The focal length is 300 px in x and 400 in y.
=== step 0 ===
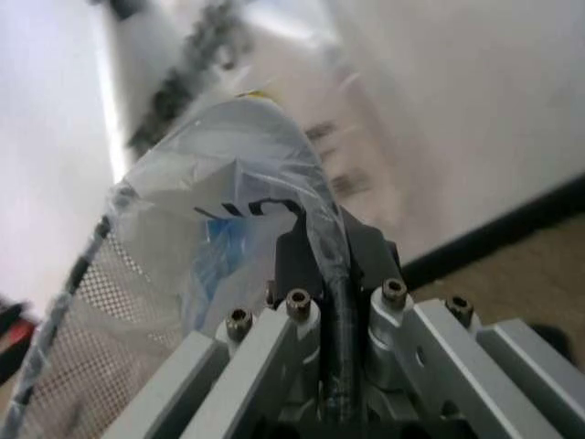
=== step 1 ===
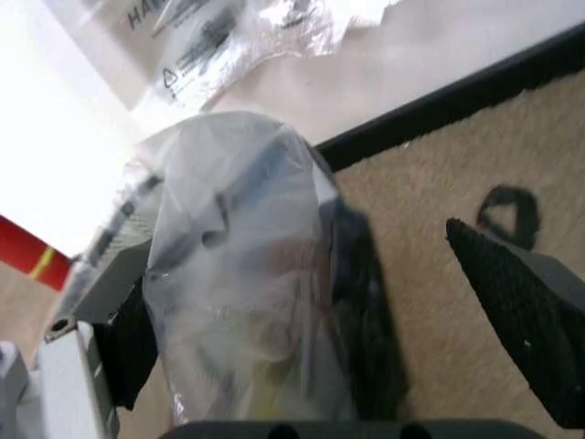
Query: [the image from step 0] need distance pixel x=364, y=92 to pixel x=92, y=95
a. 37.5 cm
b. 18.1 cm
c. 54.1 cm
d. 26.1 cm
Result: a
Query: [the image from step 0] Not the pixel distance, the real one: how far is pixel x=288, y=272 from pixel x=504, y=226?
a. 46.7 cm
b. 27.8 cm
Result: a
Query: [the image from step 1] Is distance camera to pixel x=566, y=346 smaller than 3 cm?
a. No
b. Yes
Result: a
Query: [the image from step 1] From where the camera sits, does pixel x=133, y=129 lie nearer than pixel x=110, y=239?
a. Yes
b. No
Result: b
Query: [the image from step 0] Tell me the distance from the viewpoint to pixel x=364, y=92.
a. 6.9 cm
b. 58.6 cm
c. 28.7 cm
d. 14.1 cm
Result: c
